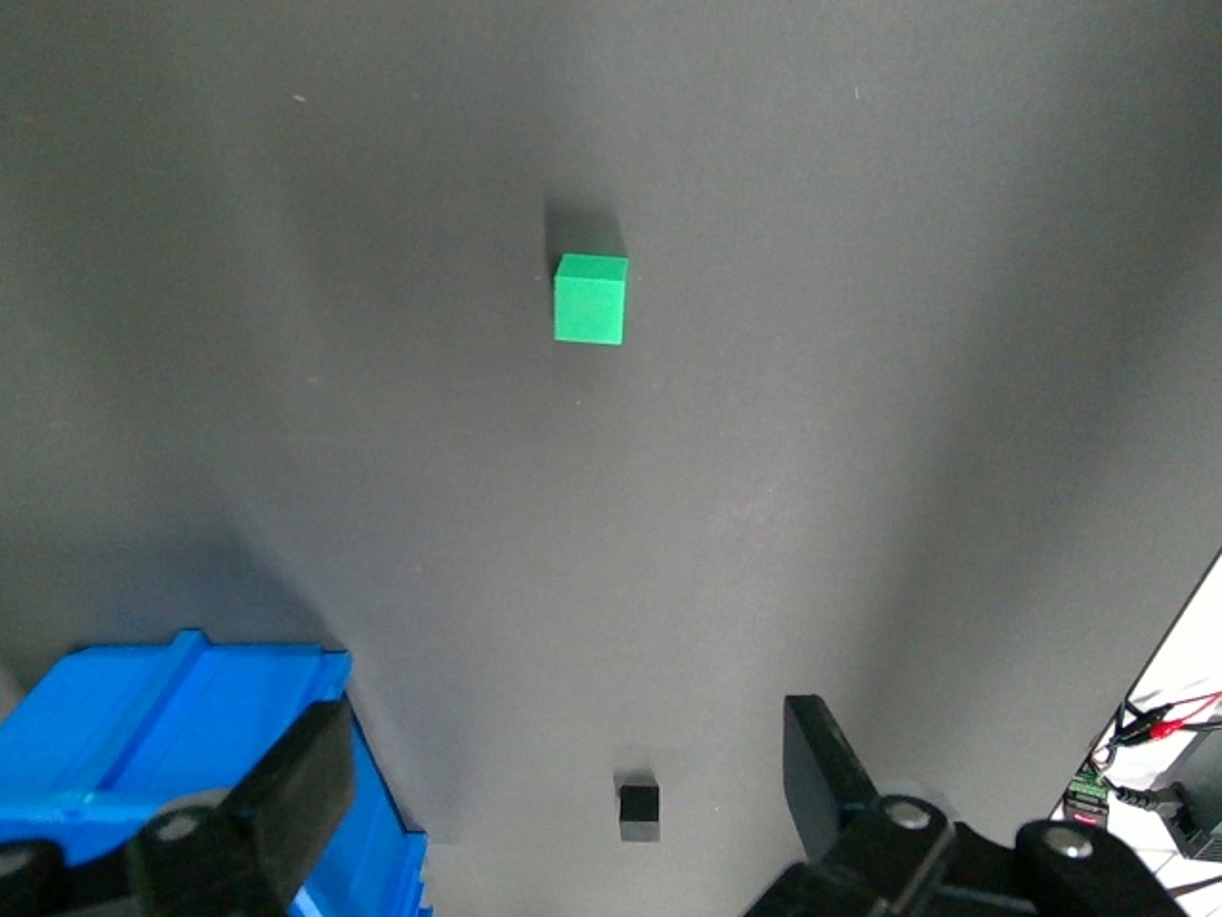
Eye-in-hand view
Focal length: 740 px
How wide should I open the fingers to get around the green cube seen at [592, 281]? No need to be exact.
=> ~4cm
